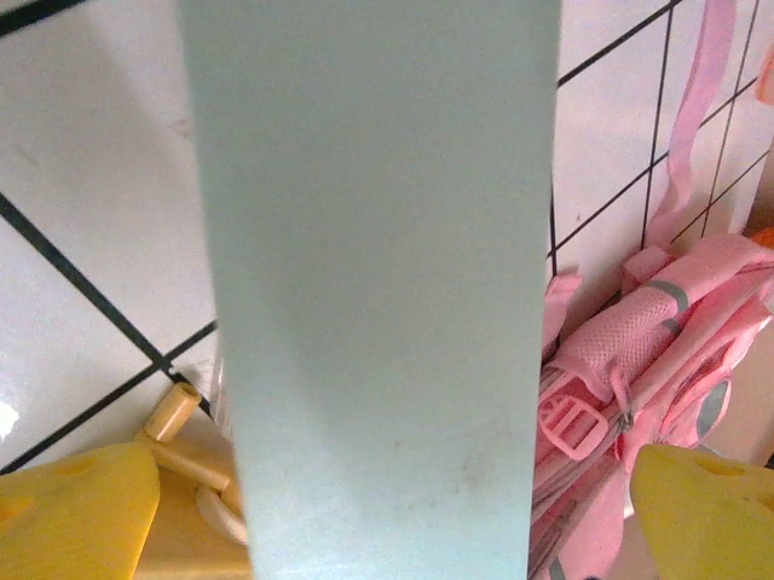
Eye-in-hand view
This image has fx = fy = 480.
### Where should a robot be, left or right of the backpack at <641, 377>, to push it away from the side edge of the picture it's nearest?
right

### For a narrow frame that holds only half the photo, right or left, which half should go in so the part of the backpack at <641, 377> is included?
right

